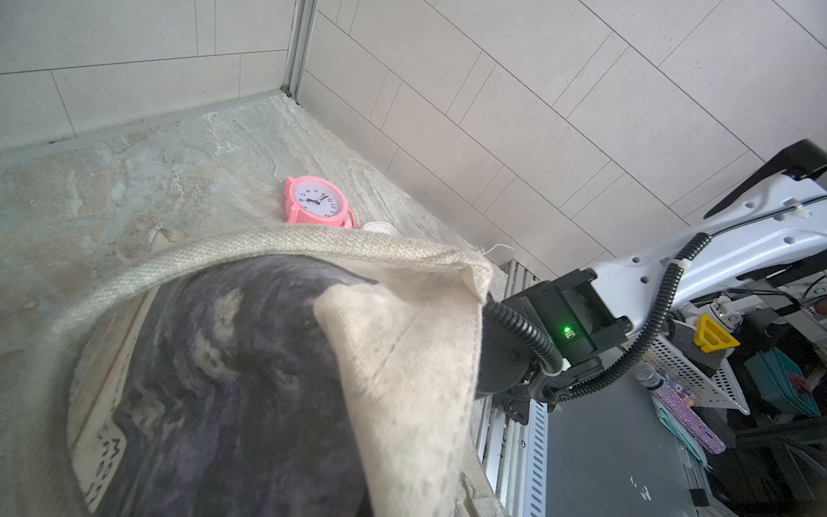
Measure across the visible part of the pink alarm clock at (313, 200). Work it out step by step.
True span ≈ 10.7 cm
Edge pixels: (285, 198), (347, 203)
Span in pixels = sqrt((347 - 285)^2 + (203 - 198)^2) = 62 px
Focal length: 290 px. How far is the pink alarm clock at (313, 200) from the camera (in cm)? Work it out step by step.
Distance = focal length * true span / span in pixels = 290 * 10.7 / 62 = 50.0 cm
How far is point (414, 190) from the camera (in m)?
0.763
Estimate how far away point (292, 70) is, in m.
0.692
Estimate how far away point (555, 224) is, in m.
0.678
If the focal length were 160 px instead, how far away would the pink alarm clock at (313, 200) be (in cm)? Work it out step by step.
Distance = focal length * true span / span in pixels = 160 * 10.7 / 62 = 27.6 cm
